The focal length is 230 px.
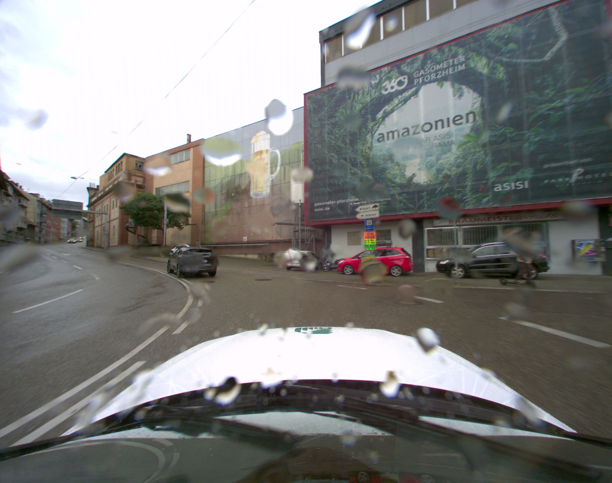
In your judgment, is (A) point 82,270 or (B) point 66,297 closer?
(B) point 66,297

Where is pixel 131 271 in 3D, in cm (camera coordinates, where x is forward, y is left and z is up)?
(1375, 1071, -184)

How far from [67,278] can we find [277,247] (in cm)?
1864

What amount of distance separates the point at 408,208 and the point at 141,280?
14.5m

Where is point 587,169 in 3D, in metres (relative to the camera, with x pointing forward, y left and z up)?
(10.45, -12.63, 3.16)

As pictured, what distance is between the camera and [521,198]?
37.5ft

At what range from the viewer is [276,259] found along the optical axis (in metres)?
27.9

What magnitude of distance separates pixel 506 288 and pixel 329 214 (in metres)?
10.2

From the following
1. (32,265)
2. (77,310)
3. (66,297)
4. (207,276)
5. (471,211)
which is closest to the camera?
(77,310)

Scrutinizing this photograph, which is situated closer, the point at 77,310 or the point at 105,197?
the point at 77,310

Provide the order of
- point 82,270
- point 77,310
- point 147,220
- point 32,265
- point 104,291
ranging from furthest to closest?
point 147,220, point 32,265, point 82,270, point 104,291, point 77,310

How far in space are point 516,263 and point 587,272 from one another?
6.01 meters

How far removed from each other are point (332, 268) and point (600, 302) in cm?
1192

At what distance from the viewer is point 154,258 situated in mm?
24818

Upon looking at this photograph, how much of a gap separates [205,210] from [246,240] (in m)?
9.29

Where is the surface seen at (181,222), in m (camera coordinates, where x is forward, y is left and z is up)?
(30.68, 17.22, 2.41)

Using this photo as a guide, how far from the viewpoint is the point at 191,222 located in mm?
35015

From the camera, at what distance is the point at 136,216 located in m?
27.3

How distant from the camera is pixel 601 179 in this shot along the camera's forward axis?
10213 mm

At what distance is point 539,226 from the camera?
1197 cm

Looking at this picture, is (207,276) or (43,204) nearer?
(207,276)

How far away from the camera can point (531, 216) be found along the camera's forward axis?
12.0 m

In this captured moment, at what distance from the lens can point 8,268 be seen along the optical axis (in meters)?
14.4
